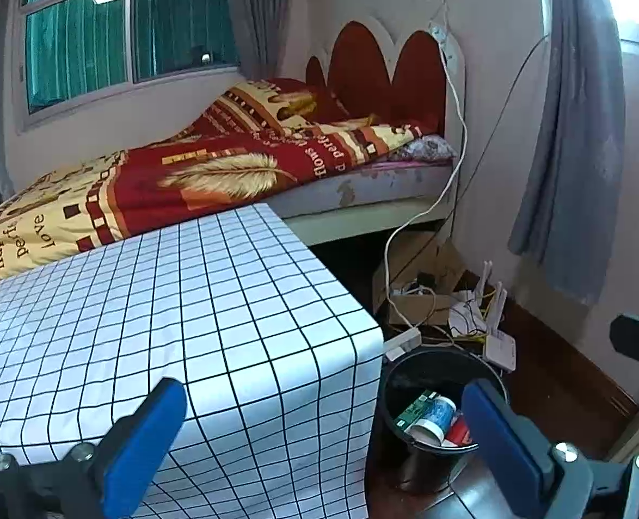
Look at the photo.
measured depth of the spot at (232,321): 400 millimeters.
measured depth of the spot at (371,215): 1033 millimeters.
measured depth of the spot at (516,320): 969 millimeters.
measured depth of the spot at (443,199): 1142 millimeters.
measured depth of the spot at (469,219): 1133 millimeters.
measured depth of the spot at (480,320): 993 millimeters.
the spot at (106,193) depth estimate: 714 millimeters.
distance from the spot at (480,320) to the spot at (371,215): 497 millimeters.
